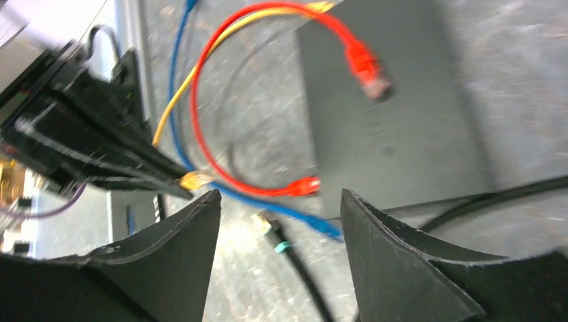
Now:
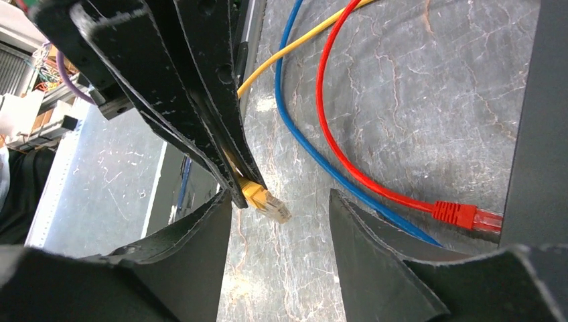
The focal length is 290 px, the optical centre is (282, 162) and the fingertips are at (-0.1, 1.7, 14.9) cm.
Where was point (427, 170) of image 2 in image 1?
[284, 164]
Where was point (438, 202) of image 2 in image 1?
[290, 184]
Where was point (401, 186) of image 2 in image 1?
[273, 182]
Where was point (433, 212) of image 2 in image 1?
[290, 192]
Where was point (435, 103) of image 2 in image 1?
[275, 117]
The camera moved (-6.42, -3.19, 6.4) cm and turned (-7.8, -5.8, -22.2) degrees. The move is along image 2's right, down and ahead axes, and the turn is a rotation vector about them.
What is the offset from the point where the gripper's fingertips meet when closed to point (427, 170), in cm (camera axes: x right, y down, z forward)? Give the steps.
Same point in image 1: (284, 164)
Lens distortion: small
Corrected for the turn = (284, 164) rotated by (7.8, 5.8, 22.2) degrees = (320, 131)
Parallax in x = 320 - 427 = -107 px
Pixels from centre = 320 - 282 = 38 px
Depth = (focal length * move right - pixels from centre * move ahead) / parallax = (290 * (-6.42) - 38 * 6.4) / (-107) = (-1861.8 - 243.2) / (-107) = -2105 / (-107) = 19.7 cm
Right of the camera = (x - centre x) * depth / focal length = (427 - 282) * 19.7 / 290 = 9.8 cm
Down from the camera = (y - centre y) * depth / focal length = (170 - 162) * 19.7 / 290 = 0.5 cm
From the fingertips = (right, down, depth) - fingertips = (9.8, 0.5, 19.7) - (-0.1, 1.7, 14.9) = (9.9, -1.2, 4.8) cm
Between the fingers? no
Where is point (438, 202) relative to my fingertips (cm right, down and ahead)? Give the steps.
Same point in image 1: (290, 184)
Lens distortion: small
Corrected for the turn = (290, 184) rotated by (7.8, 5.8, 22.2) degrees = (317, 152)
Parallax in x = 317 - 438 = -121 px
Pixels from centre = 317 - 282 = 35 px
Depth = (focal length * move right - pixels from centre * move ahead) / parallax = (290 * (-6.42) - 35 * 6.4) / (-121) = (-1861.8 - 224) / (-121) = -2085.8 / (-121) = 17.2 cm
Right of the camera = (x - centre x) * depth / focal length = (438 - 282) * 17.2 / 290 = 9.3 cm
Down from the camera = (y - centre y) * depth / focal length = (202 - 162) * 17.2 / 290 = 2.4 cm
From the fingertips = (right, down, depth) - fingertips = (9.3, 2.4, 17.2) - (-0.1, 1.7, 14.9) = (9.4, 0.7, 2.3) cm
Between the fingers? no
